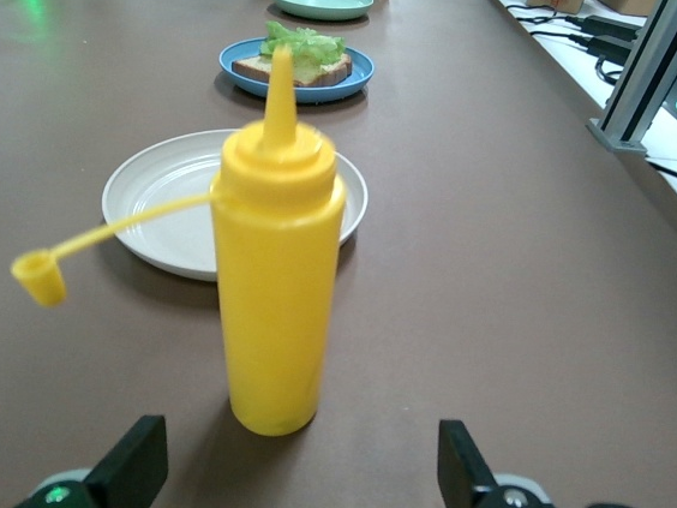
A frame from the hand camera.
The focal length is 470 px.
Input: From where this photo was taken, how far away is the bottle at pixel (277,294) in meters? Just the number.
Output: 0.168
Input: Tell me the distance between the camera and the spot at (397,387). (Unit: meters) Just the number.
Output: 0.262
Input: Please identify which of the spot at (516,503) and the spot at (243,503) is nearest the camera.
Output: spot at (516,503)
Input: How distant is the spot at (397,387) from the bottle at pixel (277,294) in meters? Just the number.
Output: 0.125
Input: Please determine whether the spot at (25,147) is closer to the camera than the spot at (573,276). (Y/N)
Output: N
